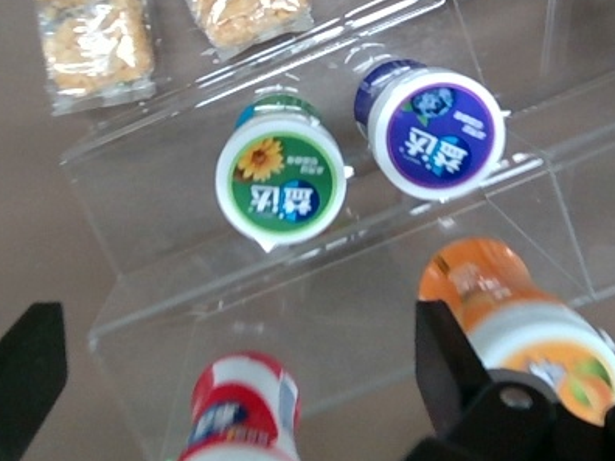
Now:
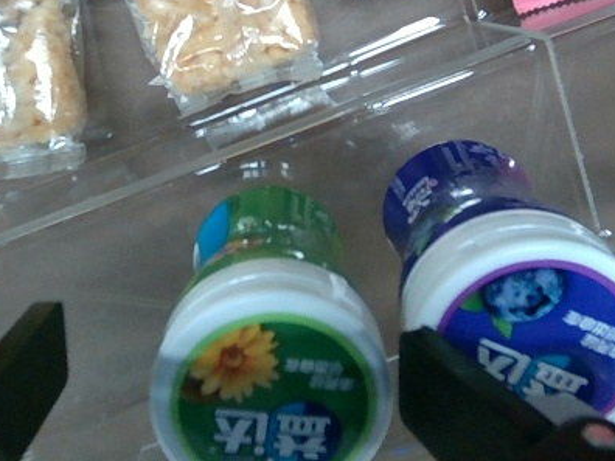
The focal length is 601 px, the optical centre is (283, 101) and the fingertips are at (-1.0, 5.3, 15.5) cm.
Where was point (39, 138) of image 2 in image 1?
[125, 78]
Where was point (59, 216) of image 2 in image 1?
[146, 121]
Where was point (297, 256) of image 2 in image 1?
[294, 111]
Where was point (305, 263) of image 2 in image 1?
[298, 114]
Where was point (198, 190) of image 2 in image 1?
[234, 101]
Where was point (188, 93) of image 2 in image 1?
[225, 46]
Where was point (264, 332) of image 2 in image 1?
[275, 141]
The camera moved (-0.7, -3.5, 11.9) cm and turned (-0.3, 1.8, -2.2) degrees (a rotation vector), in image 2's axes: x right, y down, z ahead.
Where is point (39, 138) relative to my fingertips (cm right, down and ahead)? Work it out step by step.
In image 1: (125, 78)
Lens distortion: small
With the camera's turn undone = (125, 78) rotated by (0.3, -1.8, 2.2) degrees = (106, 68)
Parallax in y = 68 - 138 = -70 px
Pixels from centre = 68 - 101 = -33 px
Depth = (focal length * move down - pixels from centre * move ahead) / parallax = (601 * (-3.5) - (-33) * 11.9) / (-70) = (-2103.5 - (-392.7)) / (-70) = -1710.8 / (-70) = 24.4 cm
Right of the camera = (x - centre x) * depth / focal length = (39 - 283) * 24.4 / 601 = -9.9 cm
Down from the camera = (y - centre y) * depth / focal length = (138 - 101) * 24.4 / 601 = 1.5 cm
From the fingertips = (right, down, depth) - fingertips = (-9.9, 1.5, 24.4) - (-1.0, 5.3, 15.5) = (-8.9, -3.8, 8.9) cm
Would closing now pinch that exact spot? no
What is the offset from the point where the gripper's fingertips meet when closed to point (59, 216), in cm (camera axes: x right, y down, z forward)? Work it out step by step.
In image 1: (146, 121)
Lens distortion: small
With the camera's turn undone = (146, 121) rotated by (0.3, -1.8, 2.2) degrees = (125, 112)
Parallax in y = 112 - 216 = -104 px
Pixels from centre = 112 - 101 = 11 px
Depth = (focal length * move down - pixels from centre * move ahead) / parallax = (601 * (-3.5) - 11 * 11.9) / (-104) = (-2103.5 - 130.9) / (-104) = -2234.4 / (-104) = 21.5 cm
Right of the camera = (x - centre x) * depth / focal length = (59 - 283) * 21.5 / 601 = -8.0 cm
Down from the camera = (y - centre y) * depth / focal length = (216 - 101) * 21.5 / 601 = 4.1 cm
From the fingertips = (right, down, depth) - fingertips = (-8.0, 4.1, 21.5) - (-1.0, 5.3, 15.5) = (-7.0, -1.2, 6.0) cm
Would closing now pinch that exact spot? no
